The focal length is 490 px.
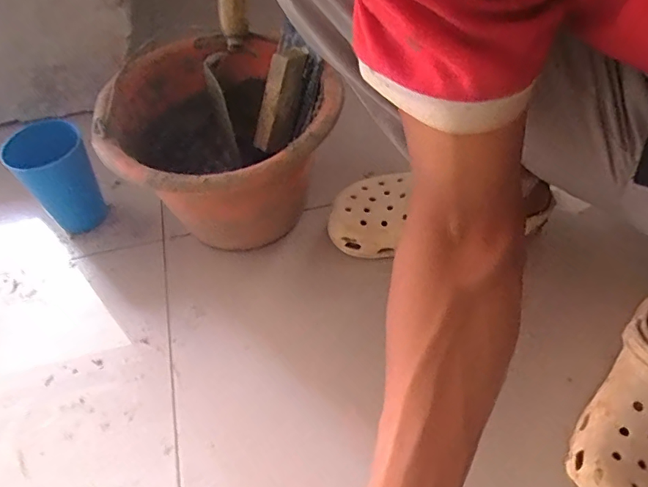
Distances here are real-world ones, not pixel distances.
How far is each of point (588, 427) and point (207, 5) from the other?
1054 mm

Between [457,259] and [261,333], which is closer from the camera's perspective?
[457,259]

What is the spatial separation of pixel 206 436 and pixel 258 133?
31.1 cm

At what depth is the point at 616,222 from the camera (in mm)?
561

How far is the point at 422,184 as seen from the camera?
32.5cm

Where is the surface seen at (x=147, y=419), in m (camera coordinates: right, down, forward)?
(-0.165, 0.165, 0.464)

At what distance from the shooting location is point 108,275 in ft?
1.880

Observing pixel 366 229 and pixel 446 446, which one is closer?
pixel 446 446

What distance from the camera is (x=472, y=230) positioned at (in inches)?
12.77

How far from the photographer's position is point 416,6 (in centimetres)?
23.5

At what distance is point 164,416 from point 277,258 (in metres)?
0.206

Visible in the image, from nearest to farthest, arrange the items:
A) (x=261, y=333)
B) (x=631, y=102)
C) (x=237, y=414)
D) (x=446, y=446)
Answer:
(x=446, y=446), (x=631, y=102), (x=237, y=414), (x=261, y=333)

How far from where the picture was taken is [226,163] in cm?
62.6

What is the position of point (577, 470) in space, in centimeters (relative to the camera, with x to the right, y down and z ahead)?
(20.4, 18.3, 39.9)

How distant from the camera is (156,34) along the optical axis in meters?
0.765

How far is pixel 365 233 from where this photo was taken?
541 mm

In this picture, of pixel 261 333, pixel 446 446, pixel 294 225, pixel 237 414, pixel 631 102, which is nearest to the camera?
pixel 446 446

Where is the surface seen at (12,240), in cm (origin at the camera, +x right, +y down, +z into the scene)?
(-37.1, -0.4, 58.9)

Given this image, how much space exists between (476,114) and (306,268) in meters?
0.335

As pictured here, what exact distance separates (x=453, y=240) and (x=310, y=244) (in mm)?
273

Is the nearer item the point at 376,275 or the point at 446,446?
the point at 446,446

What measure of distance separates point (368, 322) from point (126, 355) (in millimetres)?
250

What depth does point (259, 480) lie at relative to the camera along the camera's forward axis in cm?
44.0
